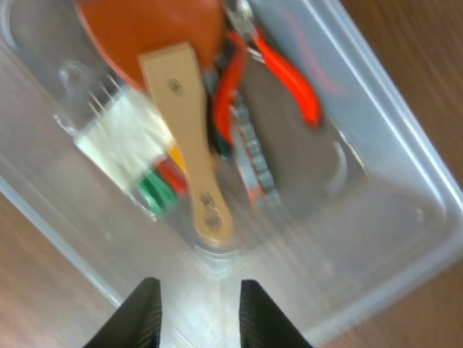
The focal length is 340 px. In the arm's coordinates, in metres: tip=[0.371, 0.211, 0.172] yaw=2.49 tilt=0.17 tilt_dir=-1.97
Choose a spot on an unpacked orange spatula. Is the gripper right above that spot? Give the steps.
Unpacked orange spatula: pixel (152, 25)
Where the gripper would land: (206, 176)
Gap right in the image ~ -0.037 m
Gap up in the image ~ 0.095 m
Image right, in the arm's axes = (cos(yaw), sin(yaw)) = (cos(2.49), sin(2.49)) = (-0.795, 0.606)
Image up, in the arm's axes = (-sin(yaw), cos(yaw)) = (-0.606, -0.795)
Move = gap right * image right + gap up * image up = -0.037 * (-0.795, 0.606) + 0.095 * (-0.606, -0.795) = (-0.028, -0.098) m
Goal = tip + move = (0.371, 0.211) + (-0.028, -0.098) = (0.343, 0.113) m
Distance to move = sqrt((-0.028)**2 + (-0.098)**2) = 0.102 m
Lined up (within 0.02 m)? 0.102 >= 0.02, so no
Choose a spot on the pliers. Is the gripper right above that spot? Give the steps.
Pliers: pixel (246, 33)
Where the gripper would land: (206, 176)
Gap right in the image ~ 0.026 m
Gap up in the image ~ 0.091 m
Image right, in the arm's axes = (cos(yaw), sin(yaw)) = (cos(2.49), sin(2.49)) = (-0.795, 0.606)
Image up, in the arm's axes = (-sin(yaw), cos(yaw)) = (-0.606, -0.795)
Move = gap right * image right + gap up * image up = 0.026 * (-0.795, 0.606) + 0.091 * (-0.606, -0.795) = (-0.076, -0.057) m
Goal = tip + move = (0.371, 0.211) + (-0.076, -0.057) = (0.295, 0.154) m
Distance to move = sqrt((-0.076)**2 + (-0.057)**2) = 0.095 m
Lined up (within 0.02 m)? 0.095 >= 0.02, so no
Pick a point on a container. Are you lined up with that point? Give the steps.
Container: pixel (371, 224)
Where the gripper would land: (206, 176)
Gap right in the image ~ 0.137 m
Gap up in the image ~ -0.055 m
Image right, in the arm's axes = (cos(yaw), sin(yaw)) = (cos(2.49), sin(2.49)) = (-0.795, 0.606)
Image up, in the arm's axes = (-sin(yaw), cos(yaw)) = (-0.606, -0.795)
Move = gap right * image right + gap up * image up = 0.137 * (-0.795, 0.606) + (-0.055) * (-0.606, -0.795) = (-0.076, 0.127) m
Goal = tip + move = (0.371, 0.211) + (-0.076, 0.127) = (0.295, 0.338) m
Distance to move = sqrt((-0.076)**2 + 0.127**2) = 0.148 m
Lined up (within 0.02 m)? 0.148 >= 0.02, so no
